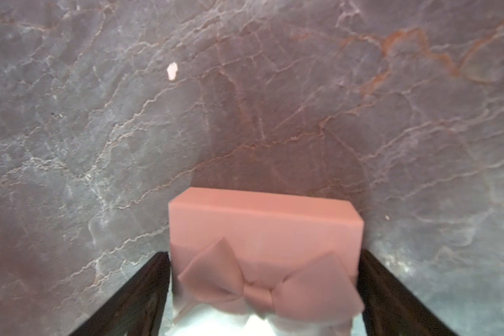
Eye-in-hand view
For the next grasp on the bow, shift left or shift right? Answer: It's right for the bow.
